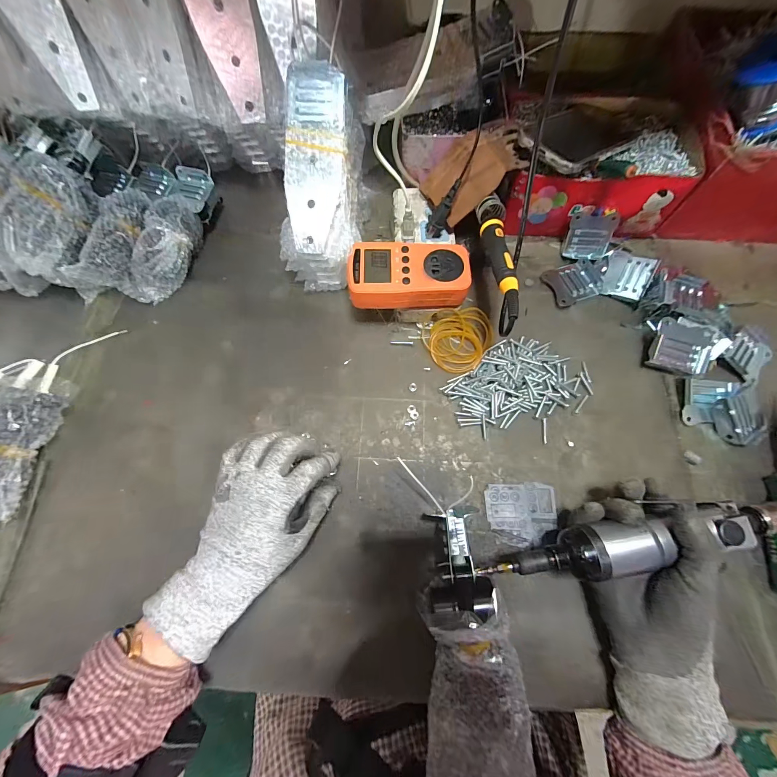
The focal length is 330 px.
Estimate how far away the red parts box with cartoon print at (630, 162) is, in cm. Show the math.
Edges: (515, 176), (702, 175)
Physical size ≈ 24.1 cm
Size in pixels = √((702 − 515)² + (176 − 175)²) = 187 px
Depth = focal length × physical size / size in pixels = 330 × 24.1 / 187 = 42.5 cm
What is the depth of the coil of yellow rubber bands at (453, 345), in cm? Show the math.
Edges: (422, 337), (492, 337)
Physical size ≈ 8.0 cm
Size in pixels = 492 − 422 = 70 px
Depth = focal length × physical size / size in pixels = 330 × 8.0 / 70 = 37.7 cm
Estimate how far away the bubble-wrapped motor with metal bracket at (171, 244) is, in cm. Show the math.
Edges: (183, 165), (161, 302)
Physical size ≈ 17.8 cm
Size in pixels = √((183 − 161)² + (302 − 165)²) = 139 px
Depth = focal length × physical size / size in pixels = 330 × 17.8 / 139 = 42.3 cm
